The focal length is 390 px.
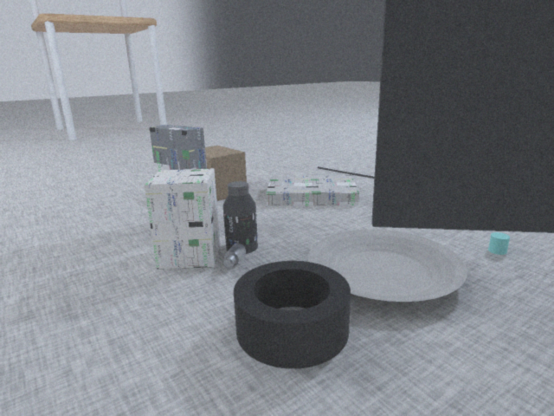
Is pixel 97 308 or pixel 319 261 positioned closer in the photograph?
pixel 97 308

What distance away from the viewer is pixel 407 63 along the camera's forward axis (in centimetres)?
25.3

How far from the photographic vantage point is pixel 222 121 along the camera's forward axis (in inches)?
78.17

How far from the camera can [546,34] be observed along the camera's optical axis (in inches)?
9.30

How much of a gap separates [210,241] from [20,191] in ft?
2.080

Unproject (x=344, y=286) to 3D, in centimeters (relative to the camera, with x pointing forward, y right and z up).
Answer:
(38.6, 6.7, -7.8)

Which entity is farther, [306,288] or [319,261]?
[319,261]

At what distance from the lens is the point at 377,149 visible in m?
0.275

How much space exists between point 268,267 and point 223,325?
0.077 meters

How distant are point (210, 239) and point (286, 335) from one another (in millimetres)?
215

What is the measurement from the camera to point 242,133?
1.623 m

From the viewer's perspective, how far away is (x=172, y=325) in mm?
412

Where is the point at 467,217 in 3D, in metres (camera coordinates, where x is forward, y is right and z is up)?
(0.281, 0.138, -0.007)

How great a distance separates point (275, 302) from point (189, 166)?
27.6 centimetres

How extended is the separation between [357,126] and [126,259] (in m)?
1.367

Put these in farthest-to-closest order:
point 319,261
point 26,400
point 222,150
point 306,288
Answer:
point 222,150 → point 319,261 → point 306,288 → point 26,400

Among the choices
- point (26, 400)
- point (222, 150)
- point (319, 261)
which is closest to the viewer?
point (26, 400)

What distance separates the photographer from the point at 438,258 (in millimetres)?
509

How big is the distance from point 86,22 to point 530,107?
1.653 meters

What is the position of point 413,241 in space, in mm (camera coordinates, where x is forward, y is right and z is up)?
(553, 194, -47)

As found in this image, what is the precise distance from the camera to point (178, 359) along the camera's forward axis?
36.4 cm

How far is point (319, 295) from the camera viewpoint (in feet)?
1.361

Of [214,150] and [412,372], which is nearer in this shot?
[412,372]
